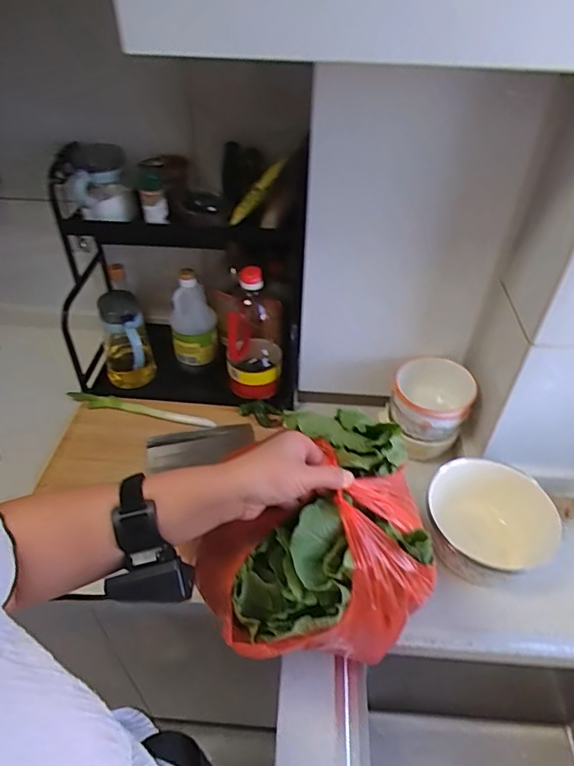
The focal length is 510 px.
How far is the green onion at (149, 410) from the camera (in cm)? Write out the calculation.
Opposite edges: (69, 396), (216, 423)
True span ≈ 27.3 cm
Apparent span = sqrt((216 - 69)^2 + (423 - 396)^2) = 149 px
Depth = focal length * true span / apparent span = 510 * 27.3 / 149 = 93.4 cm
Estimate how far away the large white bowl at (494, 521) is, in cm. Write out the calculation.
Opposite edges: (429, 520), (561, 520)
True span ≈ 19.2 cm
Apparent span = 561 - 429 = 132 px
Depth = focal length * true span / apparent span = 510 * 19.2 / 132 = 74.2 cm
